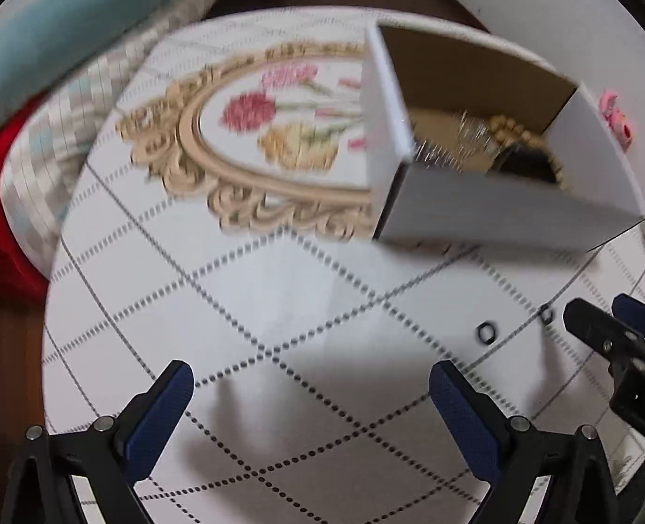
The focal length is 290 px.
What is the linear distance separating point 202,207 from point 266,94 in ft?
0.357

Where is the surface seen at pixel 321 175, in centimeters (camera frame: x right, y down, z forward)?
(0.0, -5.3, 17.3)

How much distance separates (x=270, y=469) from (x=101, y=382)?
0.119m

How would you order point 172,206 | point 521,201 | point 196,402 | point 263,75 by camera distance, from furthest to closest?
point 263,75, point 172,206, point 196,402, point 521,201

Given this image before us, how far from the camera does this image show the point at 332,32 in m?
0.234

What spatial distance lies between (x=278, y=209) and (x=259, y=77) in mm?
139

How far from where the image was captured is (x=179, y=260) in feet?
0.512

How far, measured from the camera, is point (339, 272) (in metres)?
0.154

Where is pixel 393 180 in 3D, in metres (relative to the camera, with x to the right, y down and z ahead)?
(0.027, -0.031, 0.105)

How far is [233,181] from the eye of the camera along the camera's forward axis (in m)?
0.173

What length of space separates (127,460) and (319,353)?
104 mm

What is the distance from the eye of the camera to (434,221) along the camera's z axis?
133 millimetres

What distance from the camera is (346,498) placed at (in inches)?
4.52

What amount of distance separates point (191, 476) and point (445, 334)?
0.164 m

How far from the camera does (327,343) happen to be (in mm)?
142

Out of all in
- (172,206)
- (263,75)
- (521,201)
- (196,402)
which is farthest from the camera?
(263,75)

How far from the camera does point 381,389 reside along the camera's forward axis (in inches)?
5.29

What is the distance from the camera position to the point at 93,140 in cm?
23.1

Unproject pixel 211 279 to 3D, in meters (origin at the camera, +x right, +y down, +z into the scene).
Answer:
(-0.062, 0.009, 0.153)

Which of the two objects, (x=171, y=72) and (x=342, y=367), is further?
(x=171, y=72)

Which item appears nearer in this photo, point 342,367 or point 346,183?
point 342,367

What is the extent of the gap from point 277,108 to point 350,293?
147 mm

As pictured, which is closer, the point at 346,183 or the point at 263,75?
the point at 346,183
